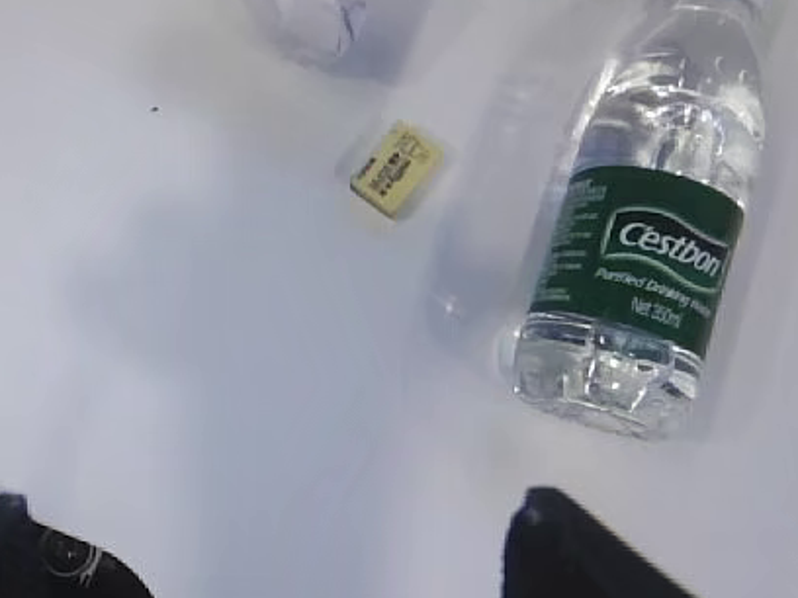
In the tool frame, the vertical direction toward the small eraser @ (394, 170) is down.
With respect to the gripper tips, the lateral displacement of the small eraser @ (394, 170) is 5.4 cm right.
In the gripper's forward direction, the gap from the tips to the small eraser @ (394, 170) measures 26.1 cm.
